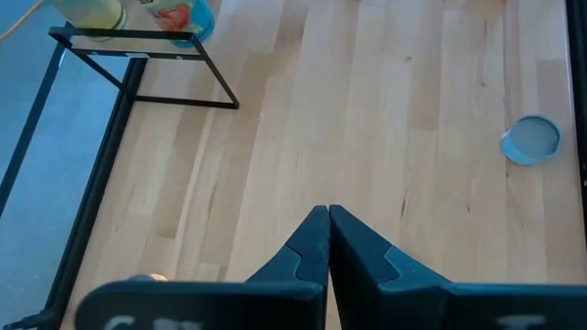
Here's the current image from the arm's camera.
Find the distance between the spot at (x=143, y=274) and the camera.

Approximately 18.5 inches.

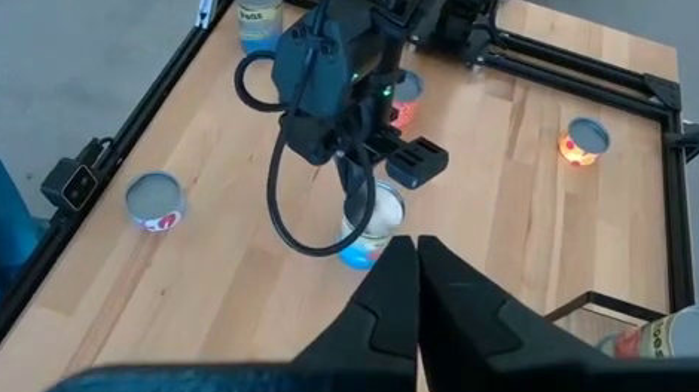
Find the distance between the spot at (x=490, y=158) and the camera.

Approximately 26.8 inches.

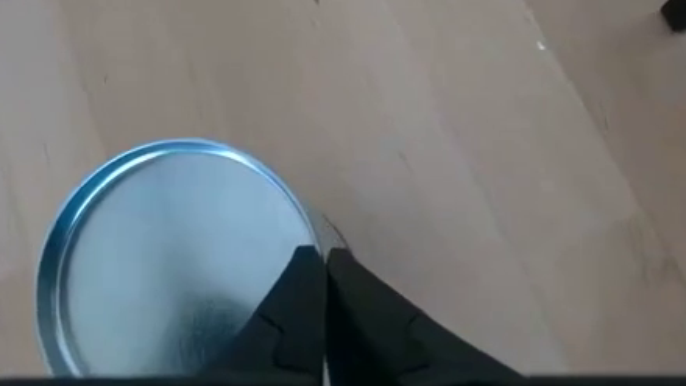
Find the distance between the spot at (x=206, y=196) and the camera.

Approximately 4.6 inches.

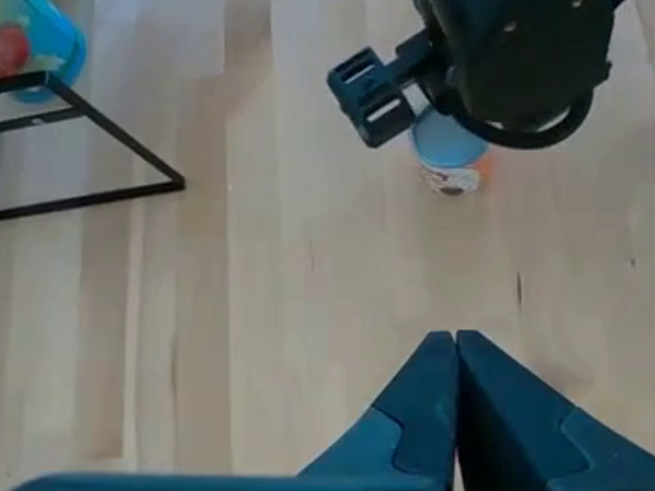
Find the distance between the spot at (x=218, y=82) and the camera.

Approximately 23.1 inches.

